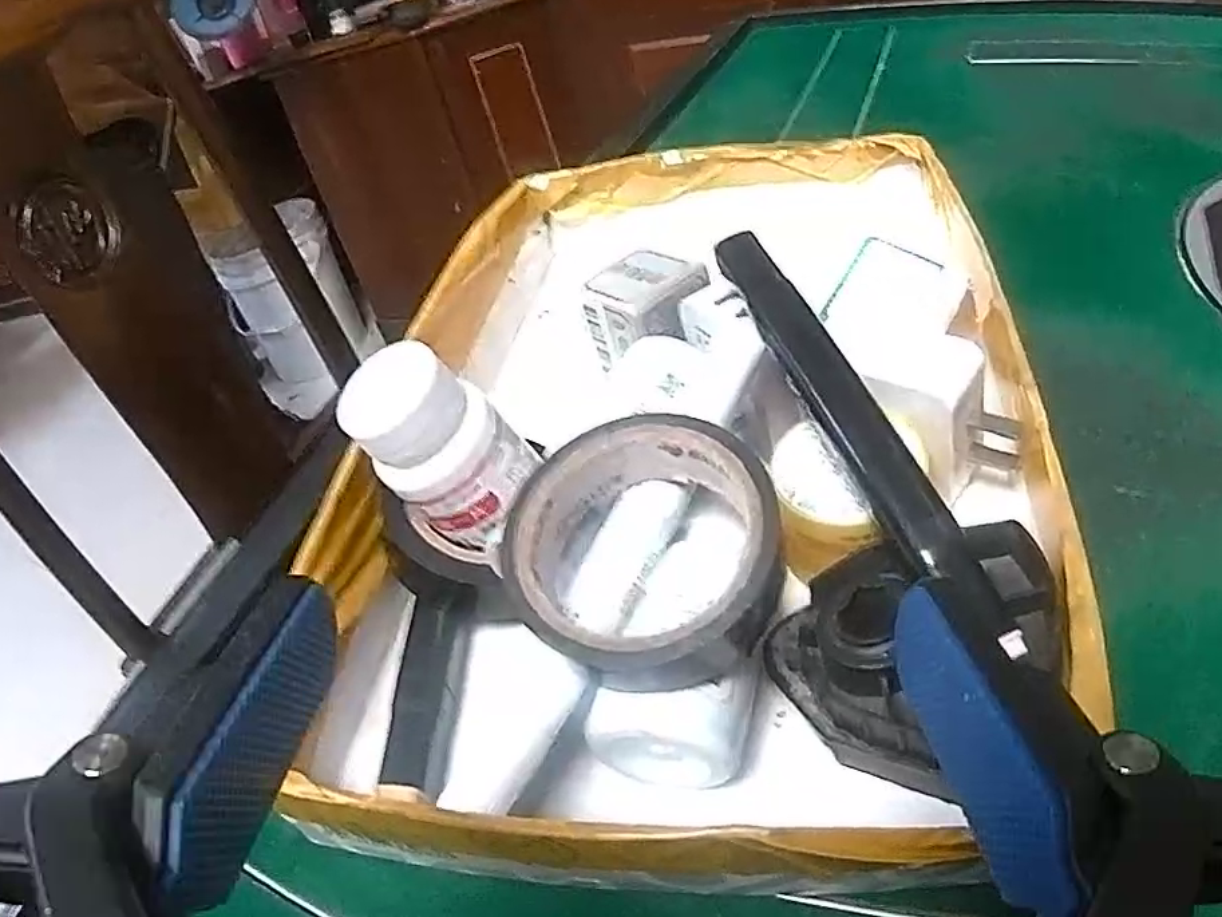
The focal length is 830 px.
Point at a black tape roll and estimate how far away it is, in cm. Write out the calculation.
Pixel: (641, 449)
Edges: (500, 568), (779, 539)
Apparent size = √((779 - 500)² + (568 - 539)²) = 281 px
True size ≈ 5.5 cm
Depth = focal length · true size / apparent size = 830 · 5.5 / 281 = 16.2 cm
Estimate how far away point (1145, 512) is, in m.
0.190
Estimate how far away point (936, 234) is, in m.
0.304
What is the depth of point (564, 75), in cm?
148.0
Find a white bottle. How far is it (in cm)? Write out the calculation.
Pixel: (434, 437)
Edges: (396, 493), (485, 397)
Apparent size = √((485 - 396)² + (493 - 397)²) = 131 px
True size ≈ 3.2 cm
Depth = focal length · true size / apparent size = 830 · 3.2 / 131 = 20.3 cm
